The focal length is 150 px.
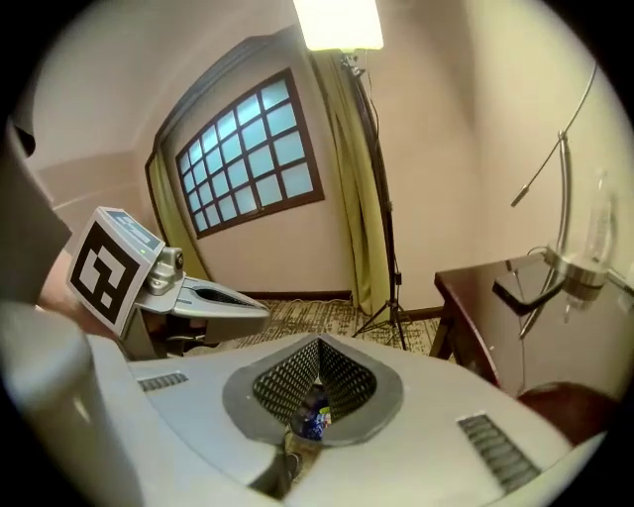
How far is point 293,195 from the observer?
44.43 inches

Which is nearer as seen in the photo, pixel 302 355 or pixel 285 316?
pixel 302 355

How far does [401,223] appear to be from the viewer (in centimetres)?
76.9

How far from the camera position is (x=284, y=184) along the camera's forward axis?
1112 mm

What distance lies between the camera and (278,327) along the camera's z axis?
3.988 ft

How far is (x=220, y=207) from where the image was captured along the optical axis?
137.5cm

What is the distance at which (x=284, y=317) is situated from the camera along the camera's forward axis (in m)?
1.319

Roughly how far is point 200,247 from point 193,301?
85.08 inches

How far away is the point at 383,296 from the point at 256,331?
884mm

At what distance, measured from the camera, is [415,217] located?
736mm

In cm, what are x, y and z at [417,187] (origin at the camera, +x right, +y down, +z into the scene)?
(52.8, -36.7, 67.2)

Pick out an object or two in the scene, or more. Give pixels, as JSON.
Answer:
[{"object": "dark wooden table", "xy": [490, 296]}]

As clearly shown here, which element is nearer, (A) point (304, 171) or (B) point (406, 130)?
(B) point (406, 130)

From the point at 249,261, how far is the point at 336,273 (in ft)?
3.054

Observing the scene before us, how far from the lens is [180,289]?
0.359 ft

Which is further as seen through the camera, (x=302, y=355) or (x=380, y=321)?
(x=380, y=321)

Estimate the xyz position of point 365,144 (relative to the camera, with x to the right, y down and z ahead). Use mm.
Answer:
(234, -565, 631)

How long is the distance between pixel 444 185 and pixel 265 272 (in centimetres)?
160.9
